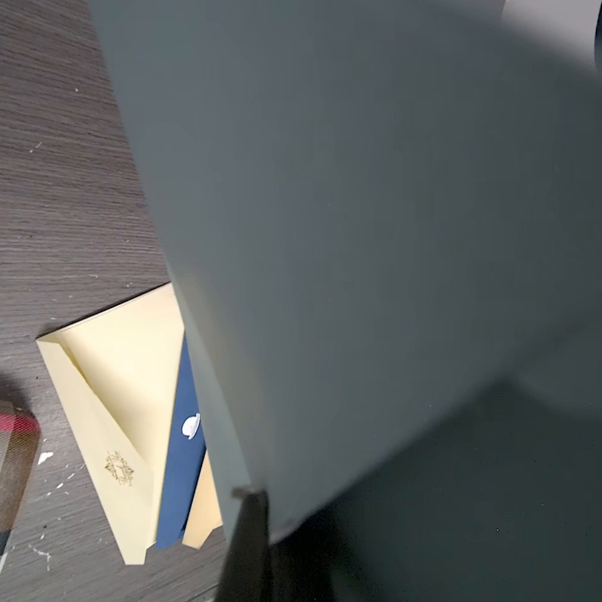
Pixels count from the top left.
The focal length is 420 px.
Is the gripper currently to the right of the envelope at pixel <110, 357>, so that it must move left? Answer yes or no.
yes
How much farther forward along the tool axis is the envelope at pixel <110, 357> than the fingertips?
7.6 inches
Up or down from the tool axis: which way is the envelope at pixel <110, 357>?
down
